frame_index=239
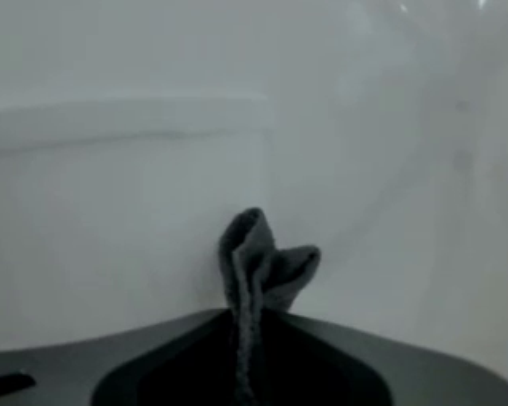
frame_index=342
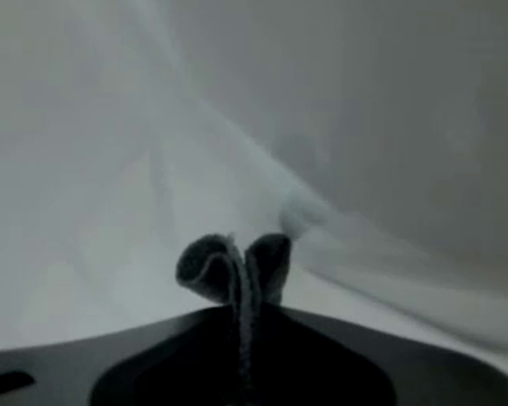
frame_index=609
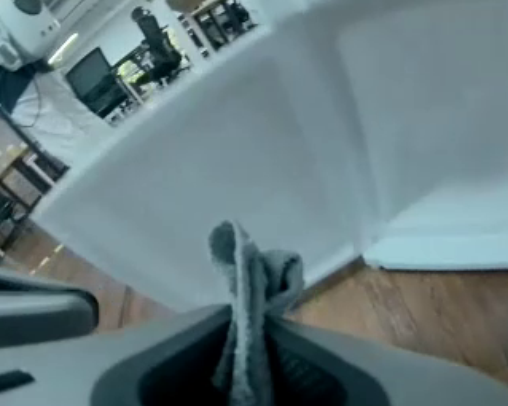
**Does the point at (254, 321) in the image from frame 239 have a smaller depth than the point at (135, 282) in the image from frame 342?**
Yes.

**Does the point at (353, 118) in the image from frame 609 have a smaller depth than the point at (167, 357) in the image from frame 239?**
No.

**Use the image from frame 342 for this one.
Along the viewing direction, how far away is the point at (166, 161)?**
~15.1 centimetres.

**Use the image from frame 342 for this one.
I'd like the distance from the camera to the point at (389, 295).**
~14.5 centimetres.

